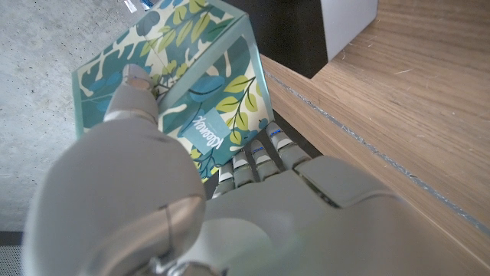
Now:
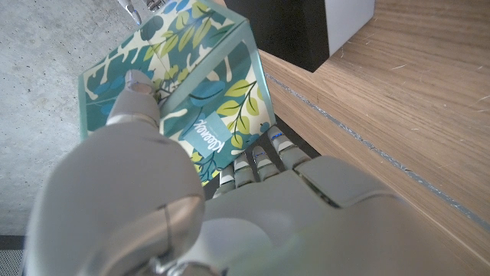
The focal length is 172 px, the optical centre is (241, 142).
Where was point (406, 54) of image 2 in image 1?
[411, 58]
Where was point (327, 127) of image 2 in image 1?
[329, 129]
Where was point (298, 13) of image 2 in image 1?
[292, 18]
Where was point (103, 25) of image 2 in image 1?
[103, 25]
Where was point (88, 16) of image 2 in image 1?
[88, 16]
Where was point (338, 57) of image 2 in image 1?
[340, 59]
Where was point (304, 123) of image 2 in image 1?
[306, 124]
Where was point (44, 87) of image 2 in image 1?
[47, 87]
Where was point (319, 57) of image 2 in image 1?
[318, 61]
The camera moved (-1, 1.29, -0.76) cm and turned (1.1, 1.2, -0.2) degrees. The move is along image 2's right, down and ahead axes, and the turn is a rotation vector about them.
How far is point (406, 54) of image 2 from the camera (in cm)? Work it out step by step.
In image 1: (411, 58)
Lens distortion: small, but non-square pixels can throw off triangulation
Depth: about 17.5 cm
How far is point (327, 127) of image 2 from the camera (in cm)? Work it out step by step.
In image 1: (329, 129)
Lens distortion: small
Without the rotation = (329, 129) rotated by (-1.1, -1.2, 0.2) degrees = (324, 133)
Disparity in y = 133 - 127 = 6 px, too small to triangulate
Depth: about 43.5 cm
